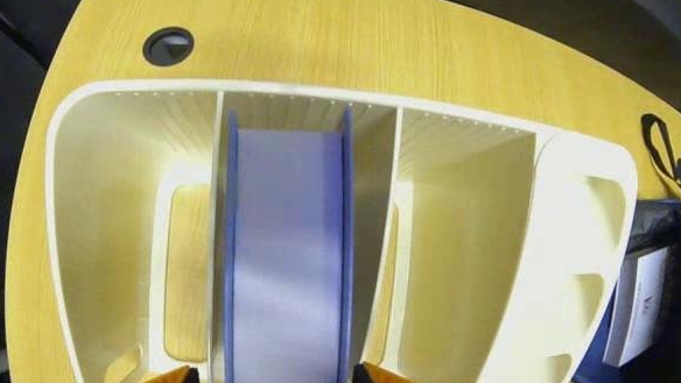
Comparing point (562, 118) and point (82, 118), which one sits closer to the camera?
point (82, 118)

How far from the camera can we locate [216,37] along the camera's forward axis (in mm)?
338

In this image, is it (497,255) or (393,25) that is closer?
(497,255)

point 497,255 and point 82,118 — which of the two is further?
point 497,255

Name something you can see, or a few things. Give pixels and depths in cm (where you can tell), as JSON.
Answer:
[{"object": "wooden table", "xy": [283, 20], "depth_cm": 35.5}, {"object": "white bookshelf", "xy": [470, 263], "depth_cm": 23.0}, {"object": "blue-covered book", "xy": [283, 311]}]

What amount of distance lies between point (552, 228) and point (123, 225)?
27.5 centimetres

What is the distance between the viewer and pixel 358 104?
0.161m

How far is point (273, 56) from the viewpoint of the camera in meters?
0.346

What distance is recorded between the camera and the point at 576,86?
42.9 cm

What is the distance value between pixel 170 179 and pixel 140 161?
60mm

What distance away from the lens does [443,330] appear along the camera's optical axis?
0.248 m

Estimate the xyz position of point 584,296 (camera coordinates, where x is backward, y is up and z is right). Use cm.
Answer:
(-20.0, -7.2, 16.6)

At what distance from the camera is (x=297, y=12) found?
360mm

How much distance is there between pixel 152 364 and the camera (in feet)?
0.895

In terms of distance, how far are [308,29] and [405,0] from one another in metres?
0.136

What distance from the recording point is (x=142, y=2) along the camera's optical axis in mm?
329

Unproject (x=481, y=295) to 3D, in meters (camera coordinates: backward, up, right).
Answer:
(-0.208, -0.069, 0.088)

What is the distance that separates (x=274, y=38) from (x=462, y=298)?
318 millimetres
